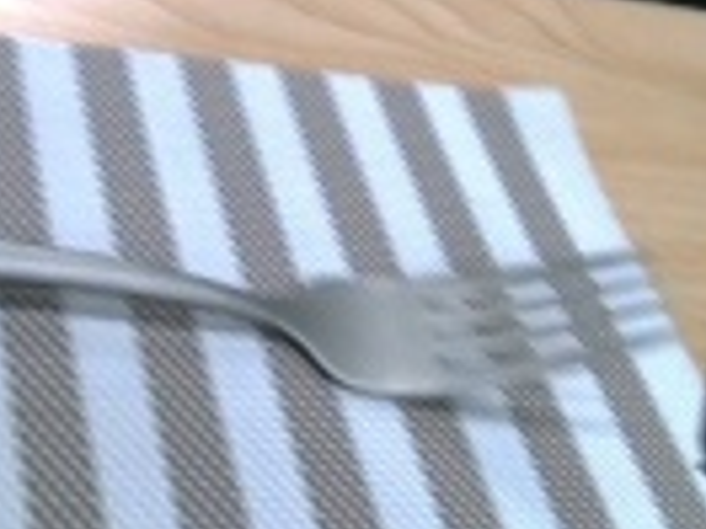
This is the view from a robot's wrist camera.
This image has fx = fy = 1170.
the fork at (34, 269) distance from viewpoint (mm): 179
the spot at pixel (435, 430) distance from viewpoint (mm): 205
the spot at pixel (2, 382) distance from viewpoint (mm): 168
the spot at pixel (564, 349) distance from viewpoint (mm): 232
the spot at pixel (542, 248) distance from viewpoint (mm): 246
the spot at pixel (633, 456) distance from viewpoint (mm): 224
